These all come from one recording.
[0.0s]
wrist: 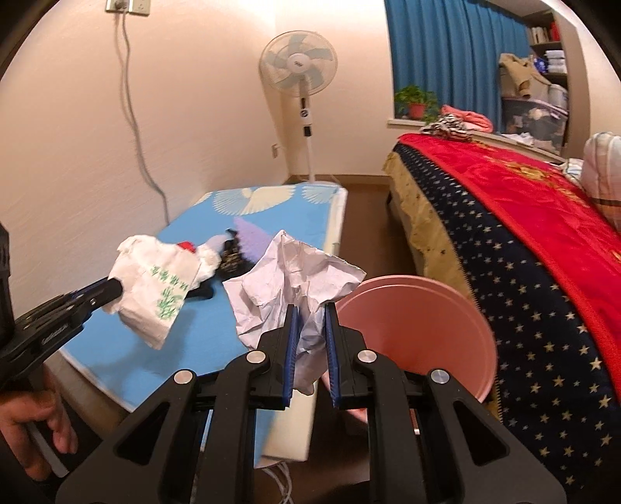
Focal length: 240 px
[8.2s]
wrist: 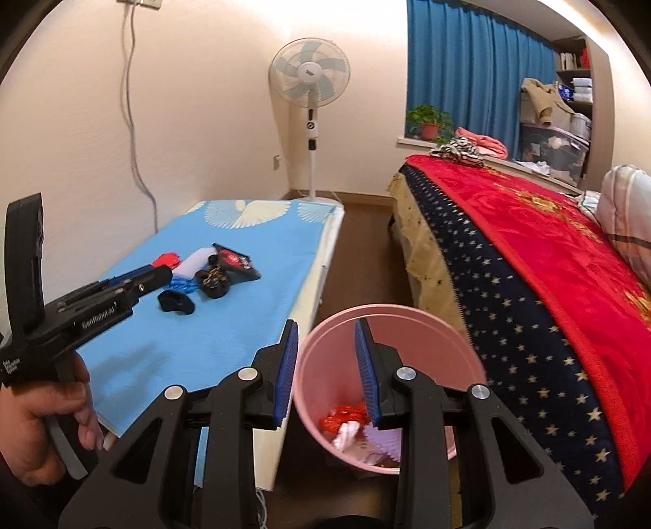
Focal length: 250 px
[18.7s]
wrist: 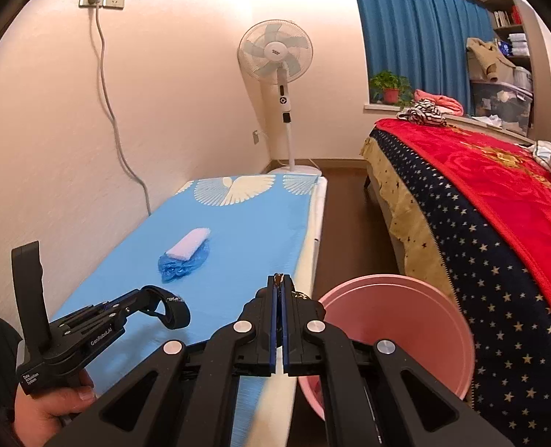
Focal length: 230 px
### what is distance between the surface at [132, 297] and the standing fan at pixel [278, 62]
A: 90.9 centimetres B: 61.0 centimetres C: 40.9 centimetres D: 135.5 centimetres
D

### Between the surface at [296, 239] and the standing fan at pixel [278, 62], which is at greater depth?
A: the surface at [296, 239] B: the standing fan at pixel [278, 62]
B

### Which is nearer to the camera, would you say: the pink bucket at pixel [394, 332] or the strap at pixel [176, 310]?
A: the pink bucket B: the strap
B

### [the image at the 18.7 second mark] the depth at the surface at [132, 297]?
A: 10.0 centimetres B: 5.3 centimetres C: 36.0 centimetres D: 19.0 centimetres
D

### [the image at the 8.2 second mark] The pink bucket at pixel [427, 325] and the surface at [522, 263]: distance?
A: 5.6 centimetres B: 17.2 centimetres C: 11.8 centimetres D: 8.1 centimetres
B

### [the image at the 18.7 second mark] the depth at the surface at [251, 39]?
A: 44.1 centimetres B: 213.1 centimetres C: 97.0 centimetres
C

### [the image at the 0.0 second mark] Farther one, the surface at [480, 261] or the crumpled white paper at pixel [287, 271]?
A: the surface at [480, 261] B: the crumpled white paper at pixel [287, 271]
A

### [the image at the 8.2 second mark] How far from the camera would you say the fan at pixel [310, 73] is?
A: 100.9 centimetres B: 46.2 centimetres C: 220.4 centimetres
A

